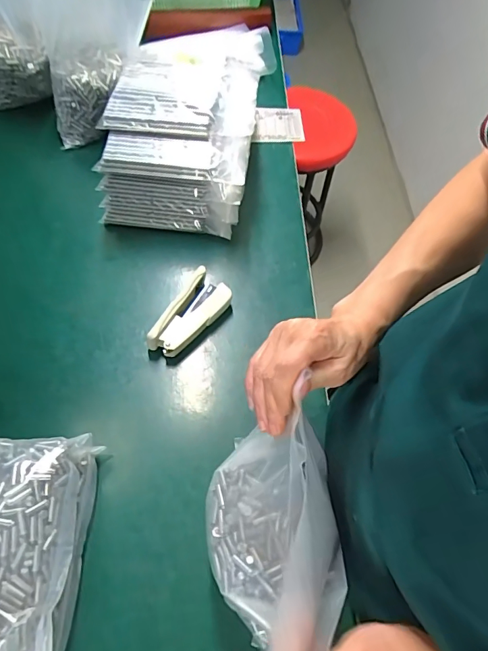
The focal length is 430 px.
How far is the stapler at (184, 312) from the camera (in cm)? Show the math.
Edges: (222, 283), (163, 355)
True size ≈ 11.7 cm
Apparent size = √((222 - 163)² + (355 - 283)²) = 93 px
Distance from the camera = focal length · true size / apparent size = 430 · 11.7 / 93 = 54.1 cm
